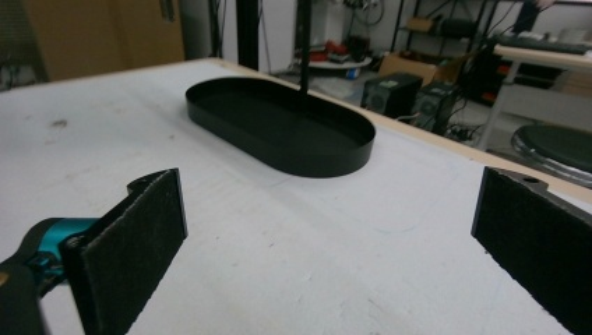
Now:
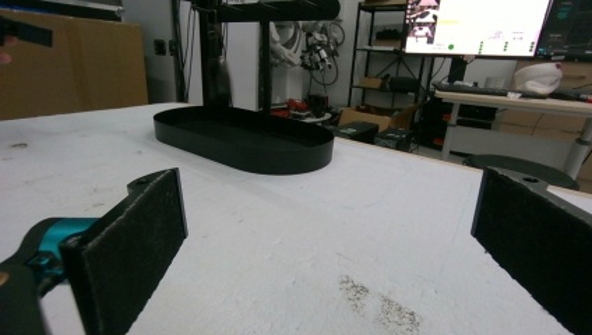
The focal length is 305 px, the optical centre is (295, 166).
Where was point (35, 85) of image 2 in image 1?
[73, 27]
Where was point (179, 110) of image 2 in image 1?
[211, 83]
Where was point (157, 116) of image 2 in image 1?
[189, 92]
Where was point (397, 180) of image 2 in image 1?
[441, 193]
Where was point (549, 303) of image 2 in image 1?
on the gripper
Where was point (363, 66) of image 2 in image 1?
[413, 4]
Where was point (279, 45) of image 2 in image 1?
out of view
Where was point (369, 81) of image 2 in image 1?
[418, 23]
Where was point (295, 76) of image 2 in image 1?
[336, 14]
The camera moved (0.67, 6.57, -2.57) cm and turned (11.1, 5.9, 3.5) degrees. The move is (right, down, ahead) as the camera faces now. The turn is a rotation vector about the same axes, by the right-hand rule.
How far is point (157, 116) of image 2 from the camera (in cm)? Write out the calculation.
Match in image 1: (189, 92)
Lens distortion: small
With the camera's turn undone = (189, 92) rotated by (-11.1, -5.9, -3.5) degrees = (153, 158)
Disparity in y = 158 - 116 = 42 px
Pixels from centre = 158 - 166 = -8 px
Depth = (focal length * move down - pixels from centre * move ahead) / disparity = (305 * 6.57 - (-8) * (-2.57)) / 42 = (2003.85 - 20.56) / 42 = 1983.29 / 42 = 47.2 cm
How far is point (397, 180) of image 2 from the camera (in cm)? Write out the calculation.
Match in image 1: (441, 193)
Lens distortion: small
With the camera's turn undone = (441, 193) rotated by (-11.1, -5.9, -3.5) degrees = (411, 244)
Disparity in y = 244 - 180 = 64 px
Pixels from centre = 244 - 166 = 78 px
Depth = (focal length * move down - pixels from centre * move ahead) / disparity = (305 * 6.57 - 78 * (-2.57)) / 64 = (2003.85 - (-200.46)) / 64 = 2204.31 / 64 = 34.4 cm
